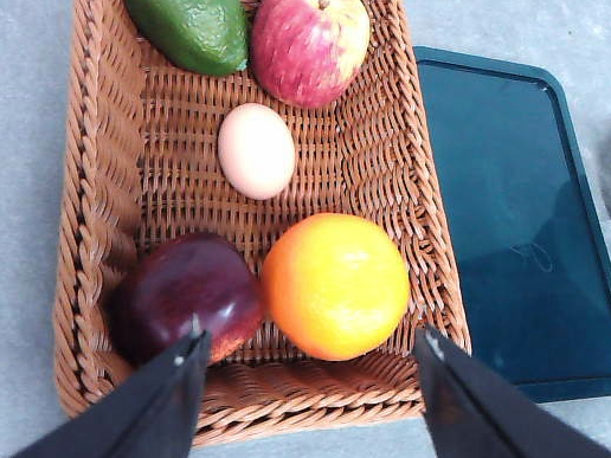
(1) Depth-wise, which is further back, the surface at 302,397 or the surface at 326,433?
[A] the surface at 302,397
[B] the surface at 326,433
Solution: [B] the surface at 326,433
(2) What's the depth of the surface at 168,89 in this frame?
[A] 48.0 centimeters
[B] 33.0 centimeters
Solution: [B] 33.0 centimeters
(3) Quick one: depth of the surface at 180,246?
[A] 12.7 centimeters
[B] 47.5 centimeters
[C] 24.5 centimeters
[D] 91.9 centimeters
Solution: [C] 24.5 centimeters
(4) Distance of the surface at 456,414 from the lens?
[A] 9.8 centimeters
[B] 4.5 centimeters
Solution: [A] 9.8 centimeters
(5) Need the closer of the surface at 154,81 and the surface at 494,7 to the camera.
[A] the surface at 154,81
[B] the surface at 494,7
Solution: [A] the surface at 154,81
(6) Judging from the image, how far is the surface at 456,414 from the surface at 302,397?
[A] 10.2 centimeters
[B] 15.5 centimeters
[C] 23.5 centimeters
[D] 35.6 centimeters
Solution: [B] 15.5 centimeters
